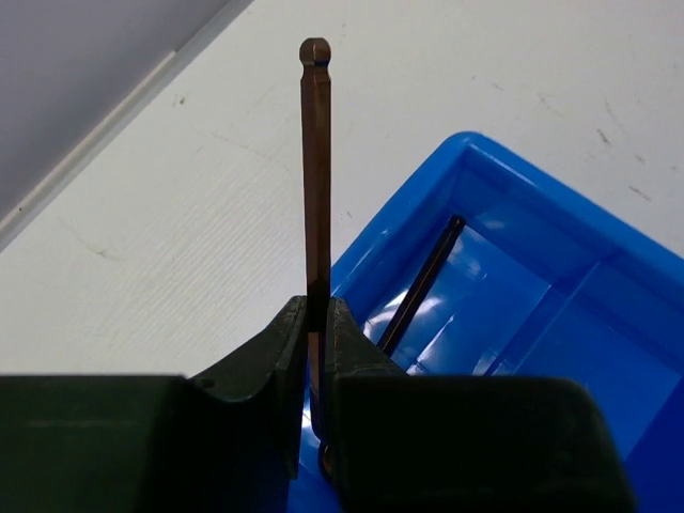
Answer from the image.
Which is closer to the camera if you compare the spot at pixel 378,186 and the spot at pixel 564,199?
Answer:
The spot at pixel 564,199
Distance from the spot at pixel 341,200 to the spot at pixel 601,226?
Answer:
0.156 m
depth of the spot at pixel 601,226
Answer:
0.181 m
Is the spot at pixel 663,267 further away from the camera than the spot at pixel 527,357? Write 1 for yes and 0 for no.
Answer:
0
